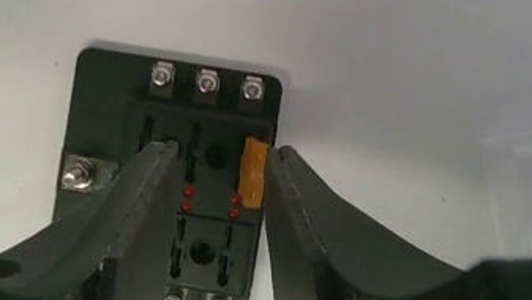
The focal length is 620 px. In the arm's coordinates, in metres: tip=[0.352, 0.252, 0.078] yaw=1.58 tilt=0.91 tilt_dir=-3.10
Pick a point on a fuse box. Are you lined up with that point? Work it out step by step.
Fuse box: pixel (196, 245)
Where the gripper would land if it went straight down: (219, 145)
Offset right in the picture ≈ -0.007 m
Offset up in the picture ≈ -0.031 m
Picture right, in the arm's axes = (cos(yaw), sin(yaw)) = (cos(1.58), sin(1.58)) = (-0.009, 1.000)
Picture up, in the arm's axes = (-sin(yaw), cos(yaw)) = (-1.000, -0.009)
Move = offset right × picture right + offset up × picture up = -0.007 × (-0.009, 1.000) + (-0.031) × (-1.000, -0.009) = (0.031, -0.007) m
New position = tip + move = (0.352, 0.252) + (0.031, -0.007) = (0.383, 0.245) m
Length of the move = √(0.031² + (-0.007)²) = 0.032 m
Lined up (within 0.02 m)? 0.032 ≥ 0.02, so no
